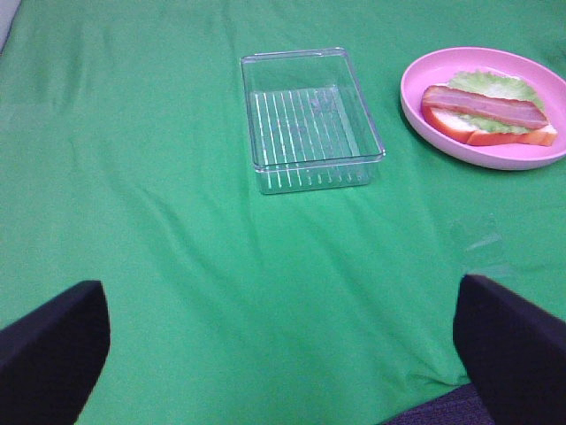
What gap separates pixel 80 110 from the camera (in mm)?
545

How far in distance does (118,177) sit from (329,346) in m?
0.283

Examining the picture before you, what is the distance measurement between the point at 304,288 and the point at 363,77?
12.87 inches

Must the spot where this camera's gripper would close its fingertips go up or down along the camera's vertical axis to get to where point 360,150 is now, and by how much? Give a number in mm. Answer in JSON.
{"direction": "up", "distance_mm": 81}

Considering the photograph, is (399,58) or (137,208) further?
(399,58)

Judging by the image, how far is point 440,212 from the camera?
0.449 m

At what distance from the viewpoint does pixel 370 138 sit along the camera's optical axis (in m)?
0.458

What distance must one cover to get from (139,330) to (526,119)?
46.0 cm

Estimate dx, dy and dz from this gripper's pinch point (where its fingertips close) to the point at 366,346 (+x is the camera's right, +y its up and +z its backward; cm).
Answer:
(7.0, -9.4, -24.0)

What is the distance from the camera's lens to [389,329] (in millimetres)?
369

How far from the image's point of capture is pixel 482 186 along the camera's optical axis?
471mm

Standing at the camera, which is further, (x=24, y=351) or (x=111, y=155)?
(x=111, y=155)

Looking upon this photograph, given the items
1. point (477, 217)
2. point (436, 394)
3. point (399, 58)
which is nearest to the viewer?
point (436, 394)

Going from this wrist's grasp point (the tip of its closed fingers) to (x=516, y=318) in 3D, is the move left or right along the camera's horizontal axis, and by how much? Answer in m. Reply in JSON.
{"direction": "right", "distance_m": 0.050}

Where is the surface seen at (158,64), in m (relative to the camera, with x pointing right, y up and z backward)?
(-0.170, 0.179, -0.609)

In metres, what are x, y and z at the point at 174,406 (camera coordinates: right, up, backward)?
(-0.080, -0.160, -0.331)

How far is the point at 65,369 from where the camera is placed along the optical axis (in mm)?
98

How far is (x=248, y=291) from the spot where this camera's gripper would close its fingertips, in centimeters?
27.7

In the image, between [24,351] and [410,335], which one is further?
[410,335]

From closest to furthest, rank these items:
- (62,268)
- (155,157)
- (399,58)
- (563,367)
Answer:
(563,367) → (62,268) → (155,157) → (399,58)

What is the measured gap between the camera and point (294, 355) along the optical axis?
0.355 meters

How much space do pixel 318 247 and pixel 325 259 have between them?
0.048ft

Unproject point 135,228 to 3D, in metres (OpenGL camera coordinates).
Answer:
(-0.144, -0.035, -0.433)

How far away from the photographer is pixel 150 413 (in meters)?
0.328

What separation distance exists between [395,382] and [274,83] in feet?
1.254

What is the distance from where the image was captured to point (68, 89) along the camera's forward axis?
570 millimetres

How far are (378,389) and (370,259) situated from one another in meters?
0.115
